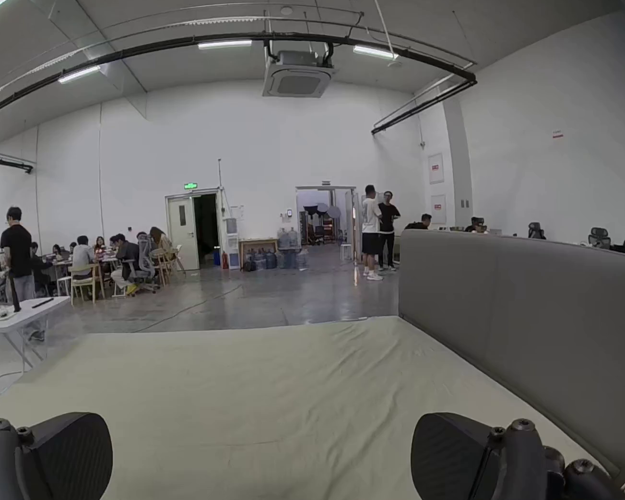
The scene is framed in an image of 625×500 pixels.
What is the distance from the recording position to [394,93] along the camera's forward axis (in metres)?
7.926

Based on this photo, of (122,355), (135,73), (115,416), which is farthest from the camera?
(135,73)

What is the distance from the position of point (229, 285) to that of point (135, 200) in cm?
403.5

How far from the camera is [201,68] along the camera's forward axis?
571.8 cm

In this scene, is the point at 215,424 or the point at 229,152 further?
the point at 229,152

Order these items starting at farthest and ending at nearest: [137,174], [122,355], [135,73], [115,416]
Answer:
[137,174] → [135,73] → [122,355] → [115,416]

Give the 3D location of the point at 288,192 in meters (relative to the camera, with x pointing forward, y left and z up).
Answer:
(7.304, 0.617, 1.557)

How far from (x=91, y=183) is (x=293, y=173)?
5.786 metres

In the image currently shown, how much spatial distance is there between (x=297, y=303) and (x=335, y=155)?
520.7cm

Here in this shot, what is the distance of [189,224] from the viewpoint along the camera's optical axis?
6.790m

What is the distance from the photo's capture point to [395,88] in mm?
7793

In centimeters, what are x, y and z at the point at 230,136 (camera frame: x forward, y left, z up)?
(681.9, 209.7, 312.2)

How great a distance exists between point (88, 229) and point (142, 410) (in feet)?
25.878

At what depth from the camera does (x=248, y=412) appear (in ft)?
2.303

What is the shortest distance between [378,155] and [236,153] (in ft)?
13.472

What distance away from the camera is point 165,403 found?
697 millimetres

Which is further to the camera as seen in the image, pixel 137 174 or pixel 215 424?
pixel 137 174

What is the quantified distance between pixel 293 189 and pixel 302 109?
239.6cm

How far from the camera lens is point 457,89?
445.6 cm

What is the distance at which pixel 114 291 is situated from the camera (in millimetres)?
4096

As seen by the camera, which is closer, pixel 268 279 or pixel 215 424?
pixel 215 424

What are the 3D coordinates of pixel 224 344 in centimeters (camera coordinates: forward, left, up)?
(119.9, 41.3, -45.0)

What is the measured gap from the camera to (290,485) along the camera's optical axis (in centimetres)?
44.2
